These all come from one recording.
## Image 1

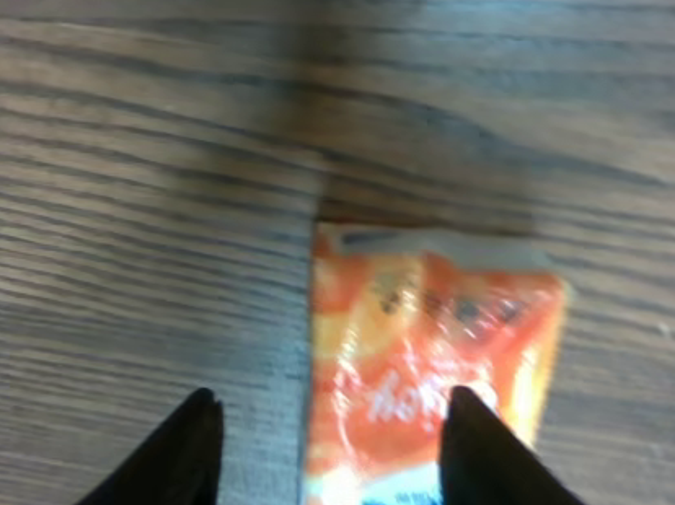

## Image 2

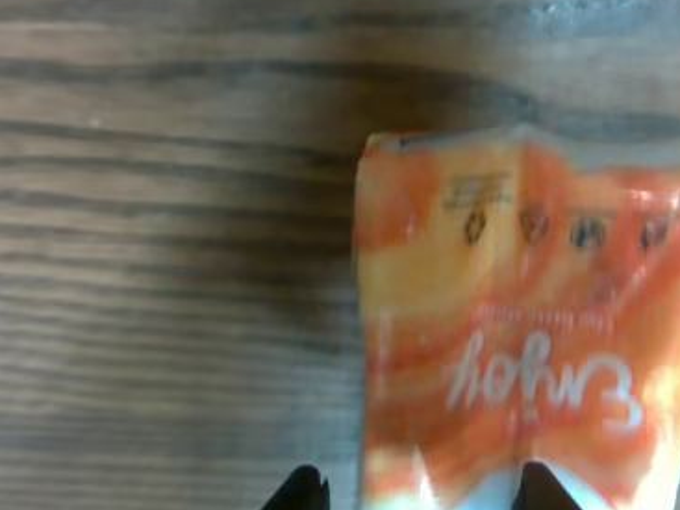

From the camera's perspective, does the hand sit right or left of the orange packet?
Left.
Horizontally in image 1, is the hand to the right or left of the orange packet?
Left.
